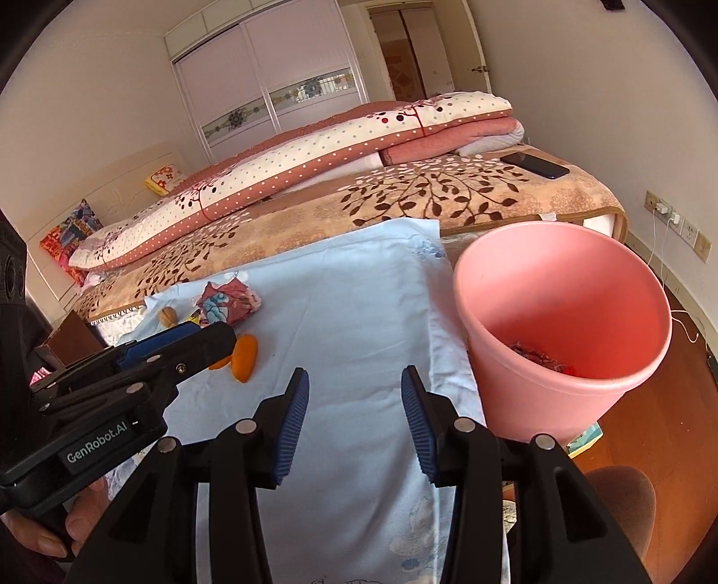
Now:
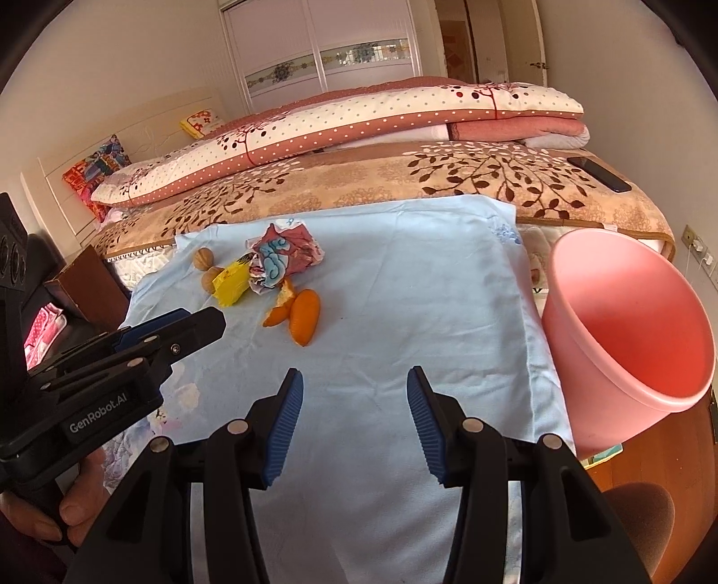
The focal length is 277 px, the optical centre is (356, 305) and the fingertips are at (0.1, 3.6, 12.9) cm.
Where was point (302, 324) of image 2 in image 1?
[241, 365]
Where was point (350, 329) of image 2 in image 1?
[281, 363]
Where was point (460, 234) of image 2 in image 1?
[381, 260]
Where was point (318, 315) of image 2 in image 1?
[255, 355]
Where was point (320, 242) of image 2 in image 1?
[257, 290]
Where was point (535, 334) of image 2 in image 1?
[445, 343]
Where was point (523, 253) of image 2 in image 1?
[444, 265]
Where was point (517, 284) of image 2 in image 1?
[429, 298]
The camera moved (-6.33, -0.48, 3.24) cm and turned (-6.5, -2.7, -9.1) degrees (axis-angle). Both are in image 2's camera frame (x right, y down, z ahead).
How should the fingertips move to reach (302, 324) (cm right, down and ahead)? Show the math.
Match in image 1: (241, 365)
Lens distortion: too large to triangulate
Depth by eye ≈ 23.4 cm
Right of the camera ≈ -4.7 cm
Down from the camera ≈ 1.7 cm
From the fingertips = (right, down, depth) − fingertips = (-4.7, 1.7, 23.4) − (0.1, 3.6, 12.9) = (-4.8, -1.9, 10.5) cm
Is that point where the fingertips would close? no
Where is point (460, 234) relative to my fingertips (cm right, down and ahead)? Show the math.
Match in image 1: (381, 260)
Lens distortion: too large to triangulate
Depth by eye ≈ 30.1 cm
Right of the camera ≈ 12.1 cm
Down from the camera ≈ -8.3 cm
From the fingertips = (right, down, depth) − fingertips = (12.1, -8.3, 30.1) − (0.1, 3.6, 12.9) = (12.0, -11.9, 17.2) cm
Is that point where the fingertips would close? no
